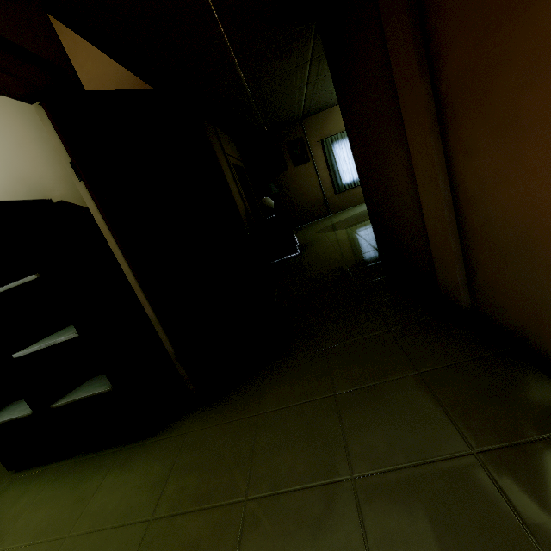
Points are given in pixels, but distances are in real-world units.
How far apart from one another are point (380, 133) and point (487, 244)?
4.63 feet

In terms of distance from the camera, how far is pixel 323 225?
7.35m

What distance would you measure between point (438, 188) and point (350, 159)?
7077 mm

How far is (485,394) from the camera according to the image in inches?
51.9

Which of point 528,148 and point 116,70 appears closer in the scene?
point 528,148

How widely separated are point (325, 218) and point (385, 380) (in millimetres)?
7138

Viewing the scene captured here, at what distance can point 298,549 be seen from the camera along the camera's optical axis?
1022 millimetres

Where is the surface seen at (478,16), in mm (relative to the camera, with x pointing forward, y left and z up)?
(1033, -760, 970)

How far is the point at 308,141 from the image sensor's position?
7949mm

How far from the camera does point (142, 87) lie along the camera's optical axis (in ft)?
15.0

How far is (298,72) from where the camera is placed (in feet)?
14.4

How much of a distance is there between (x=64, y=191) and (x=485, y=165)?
238 cm

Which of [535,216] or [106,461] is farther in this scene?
[106,461]

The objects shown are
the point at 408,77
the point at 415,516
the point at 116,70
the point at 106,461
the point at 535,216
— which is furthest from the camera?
the point at 116,70

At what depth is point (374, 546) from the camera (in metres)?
0.95

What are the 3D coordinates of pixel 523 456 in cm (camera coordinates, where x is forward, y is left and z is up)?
(104, -94, -68)

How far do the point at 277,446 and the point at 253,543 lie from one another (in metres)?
0.42

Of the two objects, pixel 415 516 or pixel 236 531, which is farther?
pixel 236 531

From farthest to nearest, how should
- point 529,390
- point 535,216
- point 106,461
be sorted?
point 106,461 > point 529,390 > point 535,216

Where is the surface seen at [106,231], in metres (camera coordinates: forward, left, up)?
(1.70, 1.04, 0.27)

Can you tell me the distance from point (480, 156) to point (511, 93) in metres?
0.30

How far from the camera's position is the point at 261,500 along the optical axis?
124 centimetres

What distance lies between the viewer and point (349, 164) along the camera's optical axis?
802 centimetres
